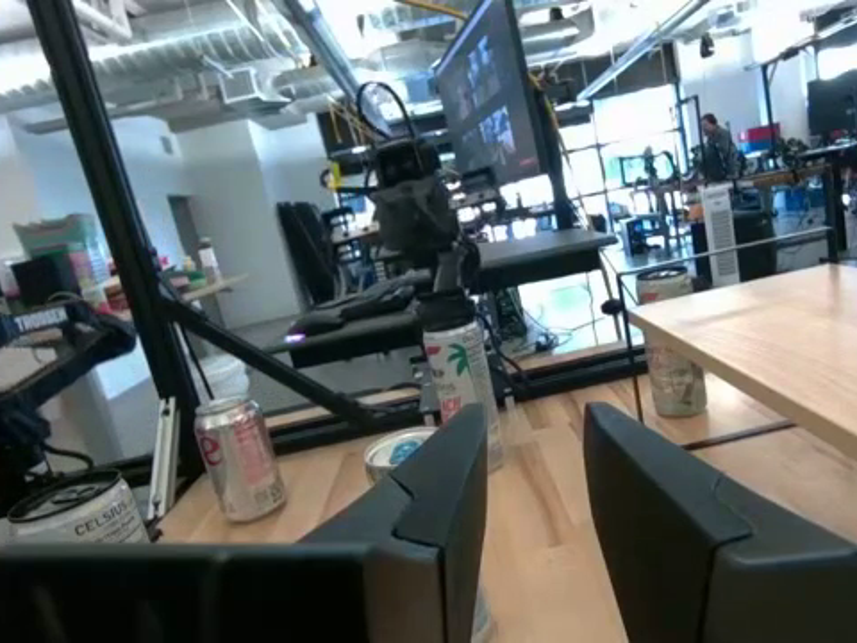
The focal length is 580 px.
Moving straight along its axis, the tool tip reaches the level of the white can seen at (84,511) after 6.3 inches.
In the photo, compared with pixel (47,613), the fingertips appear higher.
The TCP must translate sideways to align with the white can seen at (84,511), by 9.0 inches to the left.
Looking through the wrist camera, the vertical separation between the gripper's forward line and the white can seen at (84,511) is 5.8 inches down.
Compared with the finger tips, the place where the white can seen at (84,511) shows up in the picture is lower.
